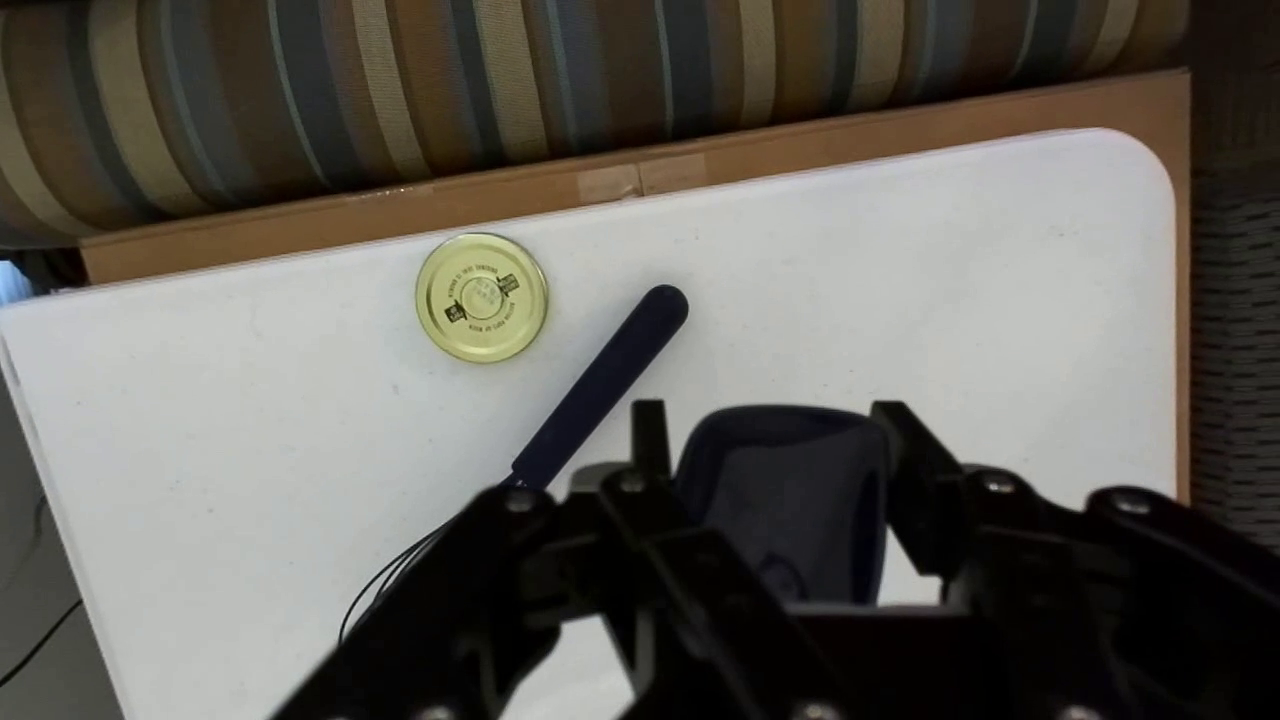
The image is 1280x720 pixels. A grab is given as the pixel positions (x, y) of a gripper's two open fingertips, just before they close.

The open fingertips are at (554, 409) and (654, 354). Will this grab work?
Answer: No

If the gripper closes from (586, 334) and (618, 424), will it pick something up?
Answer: Yes

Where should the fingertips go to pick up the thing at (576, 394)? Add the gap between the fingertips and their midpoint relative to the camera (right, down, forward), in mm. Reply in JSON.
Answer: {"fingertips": [[569, 354], [636, 407]], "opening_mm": 46, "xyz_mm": [-19, 9, 387]}

